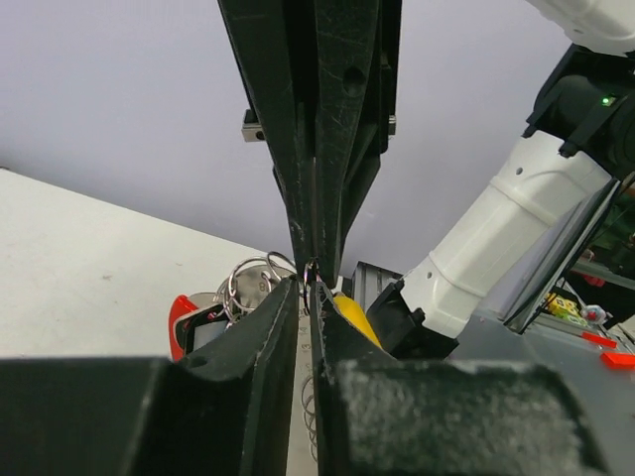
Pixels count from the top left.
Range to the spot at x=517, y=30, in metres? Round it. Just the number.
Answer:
0.53
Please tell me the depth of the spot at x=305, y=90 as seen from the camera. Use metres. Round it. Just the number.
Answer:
0.15
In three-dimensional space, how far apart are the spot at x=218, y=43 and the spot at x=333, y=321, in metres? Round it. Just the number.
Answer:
0.61
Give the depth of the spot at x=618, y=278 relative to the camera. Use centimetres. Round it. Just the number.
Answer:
109
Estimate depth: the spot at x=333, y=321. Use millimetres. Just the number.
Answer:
99
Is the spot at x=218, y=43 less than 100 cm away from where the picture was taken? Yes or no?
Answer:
Yes
